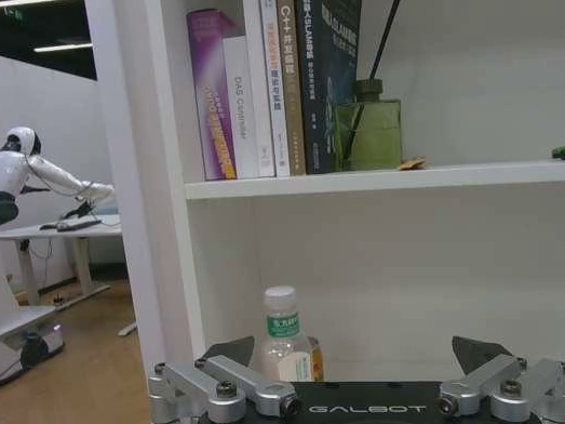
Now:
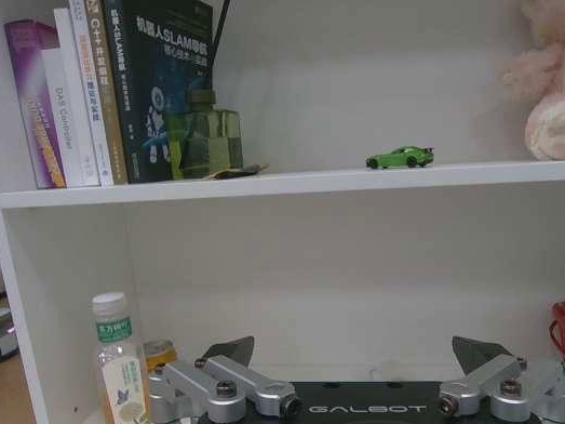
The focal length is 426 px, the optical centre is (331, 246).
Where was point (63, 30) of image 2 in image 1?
[250, 18]
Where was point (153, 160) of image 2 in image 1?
[329, 151]
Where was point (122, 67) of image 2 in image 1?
[310, 55]
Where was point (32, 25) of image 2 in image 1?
[216, 14]
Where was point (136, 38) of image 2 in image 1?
[321, 25]
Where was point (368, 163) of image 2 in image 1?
[557, 155]
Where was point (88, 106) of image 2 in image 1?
[269, 95]
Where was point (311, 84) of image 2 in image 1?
[460, 76]
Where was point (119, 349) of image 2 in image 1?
[288, 345]
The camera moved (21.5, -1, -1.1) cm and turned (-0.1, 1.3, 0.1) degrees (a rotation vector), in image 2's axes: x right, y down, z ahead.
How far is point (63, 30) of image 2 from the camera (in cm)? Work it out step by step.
Match in image 1: (250, 18)
Lens distortion: small
With the camera's turn undone = (250, 18) rotated by (0.1, -1.3, -0.1) degrees = (239, 16)
Shift in x = 239 − 63 = 176 px
Pixels from centre = 239 − 331 = -92 px
Depth = (focal length × move right − pixels from centre × move ahead) ÷ shift = (426 × 21.5 − (-92) × (-1.1)) ÷ 176 = (9159 − 101.2) ÷ 176 = 9057.8 ÷ 176 = 51.5 cm
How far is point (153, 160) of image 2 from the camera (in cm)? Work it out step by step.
Match in image 1: (329, 151)
Lens distortion: small
With the camera's turn undone = (329, 151) rotated by (0.1, -1.3, -0.1) degrees = (319, 150)
Shift in x = 319 − 153 = 166 px
Pixels from centre = 319 − 331 = -12 px
Depth = (focal length × move right − pixels from centre × move ahead) ÷ shift = (426 × 21.5 − (-12) × (-1.1)) ÷ 166 = (9159 − 13.2) ÷ 166 = 9145.8 ÷ 166 = 55.1 cm
